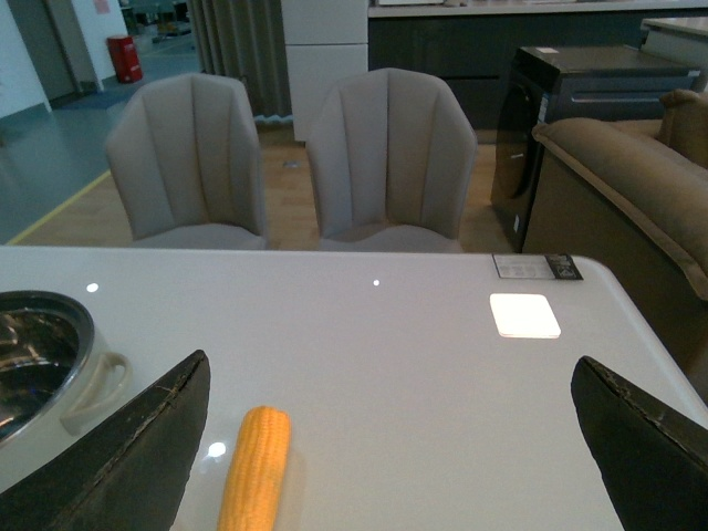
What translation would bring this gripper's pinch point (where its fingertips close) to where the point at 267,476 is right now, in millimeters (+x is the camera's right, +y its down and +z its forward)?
(-85, 160, 289)

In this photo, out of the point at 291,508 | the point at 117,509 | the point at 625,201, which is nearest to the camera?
the point at 117,509

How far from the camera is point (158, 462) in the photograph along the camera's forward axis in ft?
0.256

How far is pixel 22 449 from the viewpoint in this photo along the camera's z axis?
32.8 cm

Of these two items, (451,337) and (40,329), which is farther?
(451,337)

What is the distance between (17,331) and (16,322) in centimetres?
1.0

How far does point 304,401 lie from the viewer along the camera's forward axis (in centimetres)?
52.3

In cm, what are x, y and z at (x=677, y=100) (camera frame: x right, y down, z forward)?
(108.3, -57.2, 146.1)

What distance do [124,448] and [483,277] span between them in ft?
2.381

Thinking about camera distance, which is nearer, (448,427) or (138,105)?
(448,427)

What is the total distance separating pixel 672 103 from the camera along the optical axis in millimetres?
1484

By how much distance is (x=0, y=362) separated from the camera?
46.3cm

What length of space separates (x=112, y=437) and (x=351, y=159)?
4.060ft

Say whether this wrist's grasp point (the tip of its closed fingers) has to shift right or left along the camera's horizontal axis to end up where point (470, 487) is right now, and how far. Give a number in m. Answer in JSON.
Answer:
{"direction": "right", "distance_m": 0.108}

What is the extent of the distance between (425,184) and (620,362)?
31.23 inches

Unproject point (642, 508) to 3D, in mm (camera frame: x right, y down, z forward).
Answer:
(52, 43, 79)

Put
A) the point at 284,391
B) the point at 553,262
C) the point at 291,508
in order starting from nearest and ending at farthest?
the point at 291,508, the point at 284,391, the point at 553,262

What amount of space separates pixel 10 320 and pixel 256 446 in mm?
298

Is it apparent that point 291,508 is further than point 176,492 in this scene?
Yes

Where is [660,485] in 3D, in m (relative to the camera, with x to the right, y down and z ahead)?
(0.053, 0.037, 0.075)

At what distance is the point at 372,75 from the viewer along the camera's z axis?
1161mm

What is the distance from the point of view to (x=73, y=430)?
361 mm

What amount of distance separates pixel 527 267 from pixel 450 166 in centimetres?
50.1

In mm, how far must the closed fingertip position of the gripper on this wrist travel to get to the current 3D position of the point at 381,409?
437

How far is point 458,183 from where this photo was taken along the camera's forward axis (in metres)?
1.197

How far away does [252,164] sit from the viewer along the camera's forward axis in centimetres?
125.0

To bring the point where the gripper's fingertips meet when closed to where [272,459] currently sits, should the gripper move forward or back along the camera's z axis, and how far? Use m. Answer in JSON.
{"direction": "forward", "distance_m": 0.303}
